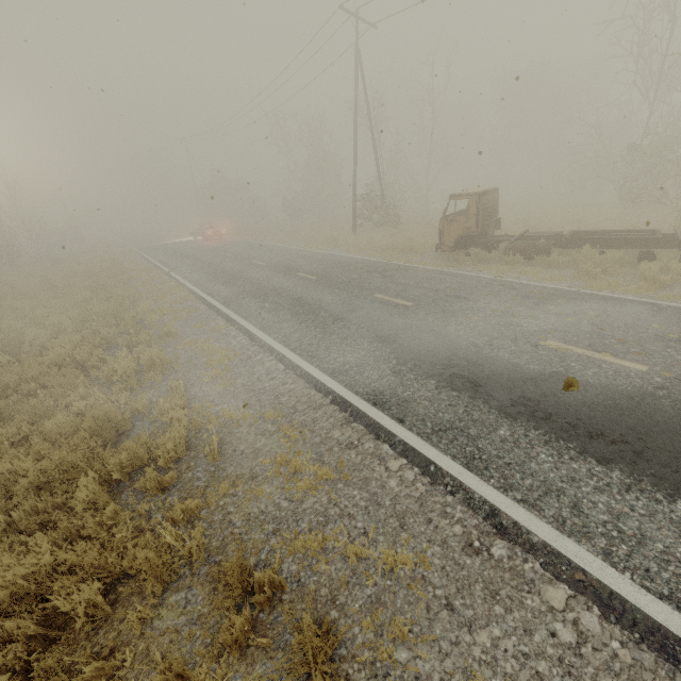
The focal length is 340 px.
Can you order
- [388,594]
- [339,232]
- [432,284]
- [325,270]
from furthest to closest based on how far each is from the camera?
[339,232]
[325,270]
[432,284]
[388,594]

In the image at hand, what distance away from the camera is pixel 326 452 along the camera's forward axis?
4.86 metres

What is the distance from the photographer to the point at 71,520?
4.29m

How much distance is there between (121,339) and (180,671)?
28.1 feet

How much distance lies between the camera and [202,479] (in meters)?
4.68

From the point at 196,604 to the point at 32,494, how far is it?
312 centimetres

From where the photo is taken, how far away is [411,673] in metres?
2.60

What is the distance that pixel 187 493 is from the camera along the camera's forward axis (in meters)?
4.49

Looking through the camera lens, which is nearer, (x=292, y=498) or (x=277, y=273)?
(x=292, y=498)

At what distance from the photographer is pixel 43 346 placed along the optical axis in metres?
10.2

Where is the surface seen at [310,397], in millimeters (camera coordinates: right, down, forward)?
(-546, 1025, 6129)

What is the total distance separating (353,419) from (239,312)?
6621 mm

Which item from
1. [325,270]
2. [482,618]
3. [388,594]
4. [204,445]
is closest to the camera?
[482,618]

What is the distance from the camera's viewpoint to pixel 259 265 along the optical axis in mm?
16703

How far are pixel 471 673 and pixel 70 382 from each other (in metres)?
8.62

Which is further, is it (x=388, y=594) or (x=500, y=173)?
(x=500, y=173)

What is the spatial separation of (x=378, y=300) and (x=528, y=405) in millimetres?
5534

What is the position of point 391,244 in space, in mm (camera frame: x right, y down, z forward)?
(2568, -4892, 17297)

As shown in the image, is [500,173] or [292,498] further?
[500,173]

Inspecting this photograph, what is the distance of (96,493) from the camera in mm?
4336

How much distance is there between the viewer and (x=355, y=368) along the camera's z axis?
6.53 meters

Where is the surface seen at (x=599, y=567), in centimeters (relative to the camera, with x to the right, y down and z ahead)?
(225, 197, 296)

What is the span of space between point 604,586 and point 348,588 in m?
2.18
